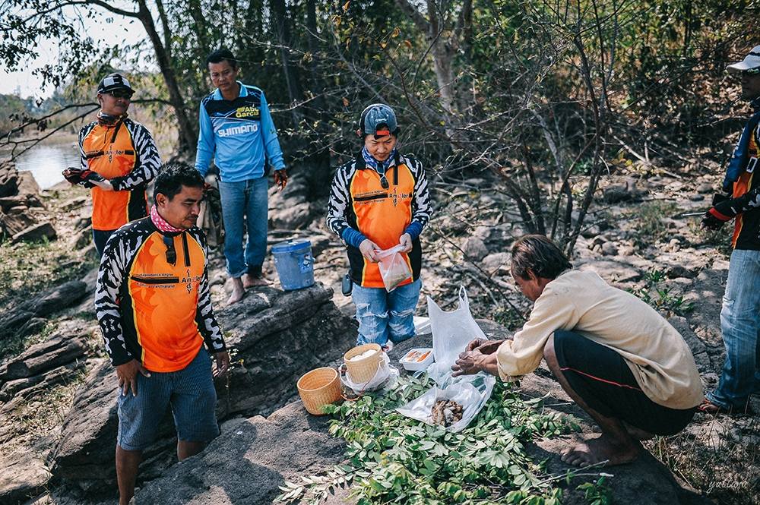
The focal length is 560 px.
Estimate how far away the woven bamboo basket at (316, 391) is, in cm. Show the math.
Edges: (319, 367), (319, 415)
Physical size ≈ 29.3 cm
Apparent size = 415 - 367 = 48 px
Depth = focal length · physical size / apparent size = 560 · 29.3 / 48 = 341.8 cm
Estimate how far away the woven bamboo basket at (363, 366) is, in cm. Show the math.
Edges: (363, 344), (363, 383)
Physical size ≈ 23.0 cm
Apparent size = 383 - 344 = 39 px
Depth = focal length · physical size / apparent size = 560 · 23.0 / 39 = 330.3 cm
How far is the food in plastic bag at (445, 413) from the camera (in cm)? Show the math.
Edges: (431, 412), (463, 412)
Physical size ≈ 17.3 cm
Apparent size = 463 - 431 = 32 px
Depth = focal length · physical size / apparent size = 560 · 17.3 / 32 = 302.8 cm
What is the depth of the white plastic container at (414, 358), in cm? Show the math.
Edges: (399, 359), (433, 359)
Physical size ≈ 21.9 cm
Apparent size = 433 - 399 = 34 px
Depth = focal length · physical size / apparent size = 560 · 21.9 / 34 = 360.7 cm
